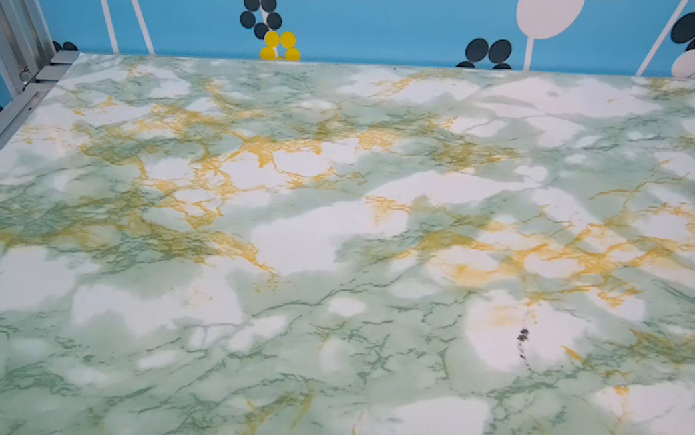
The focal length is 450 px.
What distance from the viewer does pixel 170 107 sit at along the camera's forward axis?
0.336 metres

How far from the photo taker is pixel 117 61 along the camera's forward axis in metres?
0.380

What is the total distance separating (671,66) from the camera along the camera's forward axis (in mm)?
458

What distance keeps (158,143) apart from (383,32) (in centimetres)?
23.3

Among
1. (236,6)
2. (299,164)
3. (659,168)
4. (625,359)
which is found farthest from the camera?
(236,6)

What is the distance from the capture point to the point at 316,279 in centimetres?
23.4

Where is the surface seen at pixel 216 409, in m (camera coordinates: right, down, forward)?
(-0.056, 0.076, 0.181)

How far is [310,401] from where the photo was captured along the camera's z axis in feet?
0.616

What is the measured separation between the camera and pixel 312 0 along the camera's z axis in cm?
41.1

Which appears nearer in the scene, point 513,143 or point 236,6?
point 513,143

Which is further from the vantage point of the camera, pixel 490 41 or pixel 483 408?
pixel 490 41

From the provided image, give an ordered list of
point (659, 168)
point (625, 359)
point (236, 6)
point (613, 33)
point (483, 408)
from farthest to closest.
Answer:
point (613, 33)
point (236, 6)
point (659, 168)
point (625, 359)
point (483, 408)

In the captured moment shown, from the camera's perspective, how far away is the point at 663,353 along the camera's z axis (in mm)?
221

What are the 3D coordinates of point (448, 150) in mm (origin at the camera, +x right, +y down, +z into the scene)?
(68, -42, 323)

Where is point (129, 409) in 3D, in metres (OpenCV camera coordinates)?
(-0.093, 0.076, 0.177)

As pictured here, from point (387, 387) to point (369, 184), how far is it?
5.15 inches

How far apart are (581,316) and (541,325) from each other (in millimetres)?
22

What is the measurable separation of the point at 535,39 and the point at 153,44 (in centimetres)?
35.7

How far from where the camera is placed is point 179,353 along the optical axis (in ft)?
0.645

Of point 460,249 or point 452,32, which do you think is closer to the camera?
point 460,249

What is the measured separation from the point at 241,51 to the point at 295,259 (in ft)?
0.880

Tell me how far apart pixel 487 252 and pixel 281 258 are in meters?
0.114

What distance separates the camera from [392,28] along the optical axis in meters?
0.429
